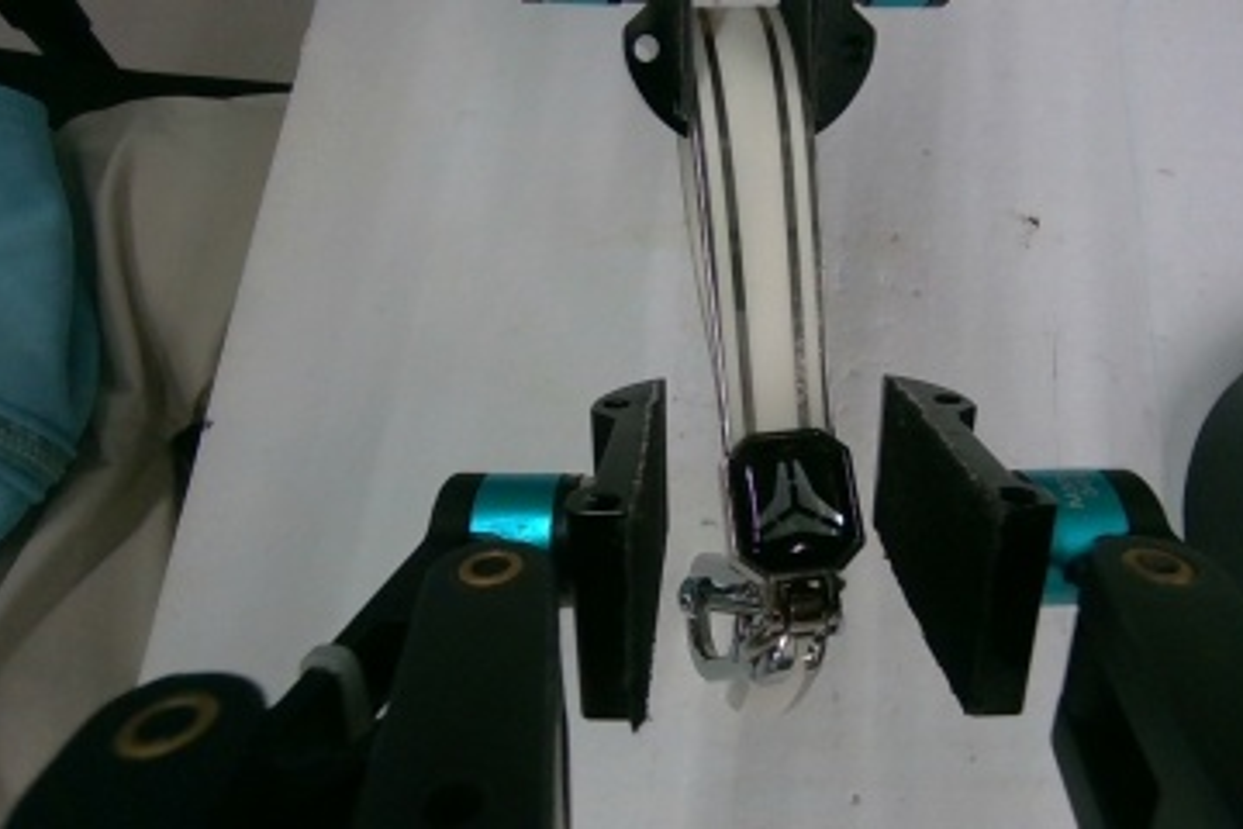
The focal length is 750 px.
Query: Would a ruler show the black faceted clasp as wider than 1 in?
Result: No
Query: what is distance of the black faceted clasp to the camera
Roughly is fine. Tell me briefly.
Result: I'd say 4 in.
